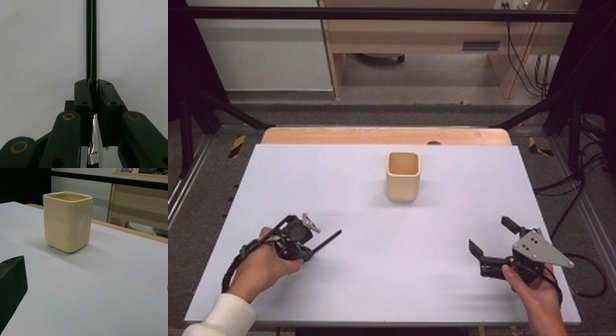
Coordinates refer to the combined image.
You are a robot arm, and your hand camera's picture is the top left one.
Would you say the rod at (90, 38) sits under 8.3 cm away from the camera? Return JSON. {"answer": false}
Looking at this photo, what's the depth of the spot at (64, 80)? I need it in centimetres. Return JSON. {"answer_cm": 11.5}
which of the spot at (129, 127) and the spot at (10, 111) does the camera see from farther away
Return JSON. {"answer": "spot at (10, 111)"}
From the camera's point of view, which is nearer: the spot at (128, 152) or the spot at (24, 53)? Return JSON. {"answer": "spot at (128, 152)"}
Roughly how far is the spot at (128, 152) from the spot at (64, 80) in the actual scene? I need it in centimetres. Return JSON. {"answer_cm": 6.7}
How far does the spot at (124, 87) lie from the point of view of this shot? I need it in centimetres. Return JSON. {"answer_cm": 11.4}
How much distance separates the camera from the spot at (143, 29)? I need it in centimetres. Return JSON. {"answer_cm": 11.3}
